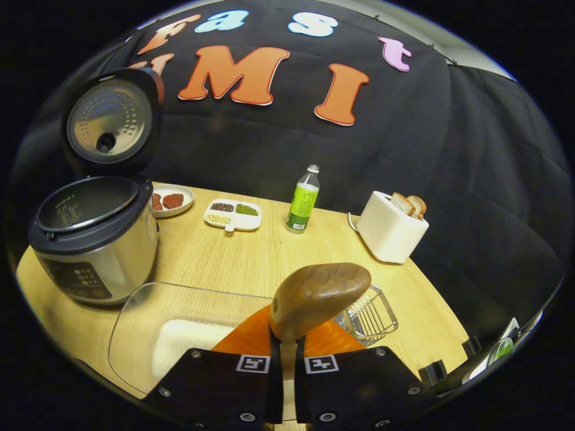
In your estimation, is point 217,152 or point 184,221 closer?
point 184,221

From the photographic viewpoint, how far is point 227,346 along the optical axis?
0.243ft

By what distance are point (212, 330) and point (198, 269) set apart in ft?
0.488

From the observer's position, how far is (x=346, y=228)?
62.4 centimetres

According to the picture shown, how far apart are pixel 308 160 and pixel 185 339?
68.9 centimetres

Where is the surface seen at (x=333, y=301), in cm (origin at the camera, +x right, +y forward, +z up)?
(1.9, 6.9, -3.9)

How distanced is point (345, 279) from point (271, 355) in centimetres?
5.7

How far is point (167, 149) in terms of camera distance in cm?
60.0

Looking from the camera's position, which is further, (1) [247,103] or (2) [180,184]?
(2) [180,184]

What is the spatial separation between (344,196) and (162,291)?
0.731 meters

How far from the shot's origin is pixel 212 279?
0.308 metres

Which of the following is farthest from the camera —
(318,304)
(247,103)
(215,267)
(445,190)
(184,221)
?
(445,190)

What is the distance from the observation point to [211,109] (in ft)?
1.774

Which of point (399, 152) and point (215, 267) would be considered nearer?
point (215, 267)

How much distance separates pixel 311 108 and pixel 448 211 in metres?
0.736

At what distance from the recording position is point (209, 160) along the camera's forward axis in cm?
65.0

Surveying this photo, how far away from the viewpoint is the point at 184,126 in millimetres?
561

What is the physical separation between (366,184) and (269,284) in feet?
2.031

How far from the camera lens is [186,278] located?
11.45 inches

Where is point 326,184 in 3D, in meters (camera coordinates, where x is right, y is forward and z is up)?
(0.155, 0.736, 0.138)

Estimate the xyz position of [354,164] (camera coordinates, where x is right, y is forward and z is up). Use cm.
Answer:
(26.1, 69.7, 22.6)

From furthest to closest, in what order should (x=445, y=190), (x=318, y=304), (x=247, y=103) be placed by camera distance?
(x=445, y=190), (x=247, y=103), (x=318, y=304)

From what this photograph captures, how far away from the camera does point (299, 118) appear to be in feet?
1.950
